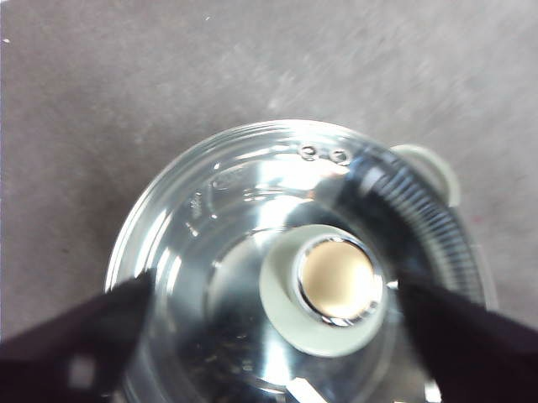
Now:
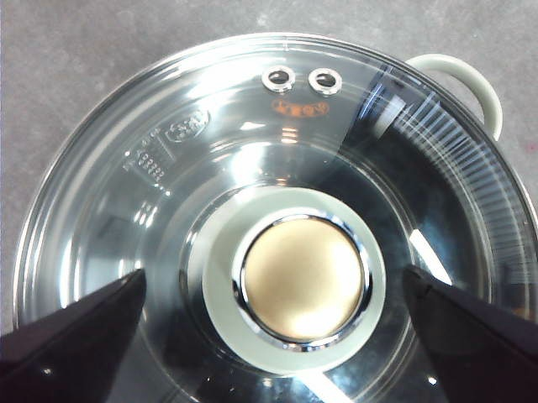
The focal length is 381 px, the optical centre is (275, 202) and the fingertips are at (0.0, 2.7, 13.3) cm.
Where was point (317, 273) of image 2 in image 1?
[347, 275]
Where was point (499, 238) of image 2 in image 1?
[454, 283]
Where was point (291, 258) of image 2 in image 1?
[331, 264]
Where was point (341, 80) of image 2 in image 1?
[352, 157]
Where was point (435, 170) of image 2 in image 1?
[407, 226]
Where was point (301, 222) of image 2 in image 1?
[336, 243]
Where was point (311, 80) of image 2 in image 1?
[330, 154]
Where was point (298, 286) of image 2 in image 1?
[336, 282]
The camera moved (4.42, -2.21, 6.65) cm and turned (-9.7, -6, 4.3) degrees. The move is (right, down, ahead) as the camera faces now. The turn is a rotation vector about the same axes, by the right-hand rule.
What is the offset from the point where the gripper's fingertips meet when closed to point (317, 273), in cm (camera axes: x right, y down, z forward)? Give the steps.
Same point in image 1: (347, 275)
Lens distortion: small
With the camera's turn undone = (347, 275) rotated by (9.7, 6, -4.3) degrees = (391, 204)
Shift in x = 391 − 317 = 74 px
Pixels from centre = 391 − 275 = 116 px
Depth = (focal length × move right − pixels from centre × move ahead) / shift = (381 × 4.42 − 116 × 6.65) / 74 = (1684.02 − 771.4) / 74 = 912.62 / 74 = 12.3 cm
Right of the camera = (x − centre x) × depth / focal length = (317 − 275) × 12.3 / 381 = 1.4 cm
Down from the camera = (y − centre y) × depth / focal length = (273 − 202) × 12.3 / 381 = 2.3 cm
Offset = (right, down, depth) − fingertips = (1.4, 2.3, 12.3) − (0.0, 2.7, 13.3) = (1.4, -0.4, -1.0) cm
Would the fingertips close on that exact spot? yes
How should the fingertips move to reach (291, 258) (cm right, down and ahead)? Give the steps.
Same point in image 1: (331, 264)
Lens distortion: small
With the camera's turn undone = (331, 264) rotated by (9.7, 6, -4.3) degrees = (374, 194)
Shift in x = 374 − 291 = 83 px
Pixels from centre = 374 − 275 = 99 px
Depth = (focal length × move right − pixels from centre × move ahead) / shift = (381 × 4.42 − 99 × 6.65) / 83 = (1684.02 − 658.35) / 83 = 1025.67 / 83 = 12.4 cm
Right of the camera = (x − centre x) × depth / focal length = (291 − 275) × 12.4 / 381 = 0.5 cm
Down from the camera = (y − centre y) × depth / focal length = (258 − 202) × 12.4 / 381 = 1.8 cm
Offset = (right, down, depth) − fingertips = (0.5, 1.8, 12.4) − (0.0, 2.7, 13.3) = (0.5, -0.9, -0.9) cm
Would the fingertips close on that exact spot? maybe
